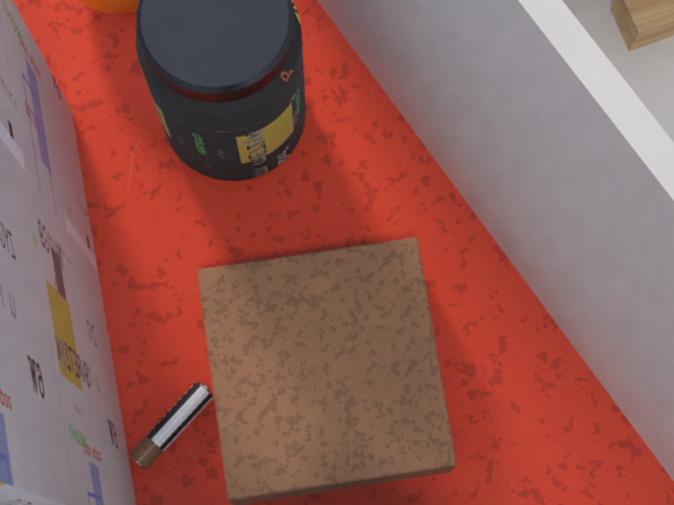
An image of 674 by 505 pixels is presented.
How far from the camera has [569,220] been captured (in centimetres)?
54.5

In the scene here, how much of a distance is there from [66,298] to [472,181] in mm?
195

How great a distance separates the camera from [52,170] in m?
0.571

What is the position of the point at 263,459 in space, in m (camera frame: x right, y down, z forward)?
(-0.031, 0.087, 0.601)

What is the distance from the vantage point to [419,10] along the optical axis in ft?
1.818

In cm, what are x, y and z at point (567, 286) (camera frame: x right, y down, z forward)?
(9.7, 1.4, 60.1)

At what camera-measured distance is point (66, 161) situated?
0.622 meters

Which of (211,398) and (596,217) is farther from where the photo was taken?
(211,398)

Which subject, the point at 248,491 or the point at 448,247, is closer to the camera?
the point at 248,491

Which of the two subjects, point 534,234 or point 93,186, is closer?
point 534,234

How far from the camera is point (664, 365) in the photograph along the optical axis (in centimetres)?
54.8

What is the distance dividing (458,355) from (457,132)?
0.106 metres

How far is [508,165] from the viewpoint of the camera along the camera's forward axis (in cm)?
57.2

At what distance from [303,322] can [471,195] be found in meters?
0.101

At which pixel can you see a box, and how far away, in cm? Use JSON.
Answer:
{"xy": [325, 371], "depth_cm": 61.0}

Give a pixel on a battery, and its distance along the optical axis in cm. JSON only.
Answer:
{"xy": [171, 425], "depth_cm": 63.2}

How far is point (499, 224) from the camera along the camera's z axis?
0.639 metres

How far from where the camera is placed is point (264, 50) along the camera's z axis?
557 mm

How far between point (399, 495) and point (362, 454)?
0.044 m
